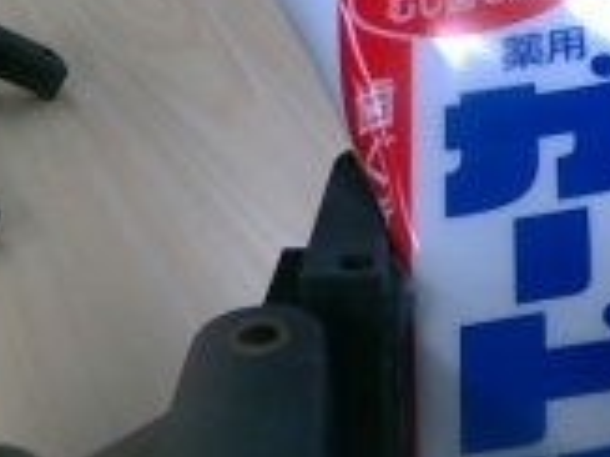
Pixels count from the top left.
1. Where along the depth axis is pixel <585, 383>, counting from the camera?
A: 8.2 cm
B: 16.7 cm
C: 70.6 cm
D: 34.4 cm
A
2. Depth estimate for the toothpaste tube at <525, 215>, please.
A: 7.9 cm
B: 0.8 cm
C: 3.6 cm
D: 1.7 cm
A
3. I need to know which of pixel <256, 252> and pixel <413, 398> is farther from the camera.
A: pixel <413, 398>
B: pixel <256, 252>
B
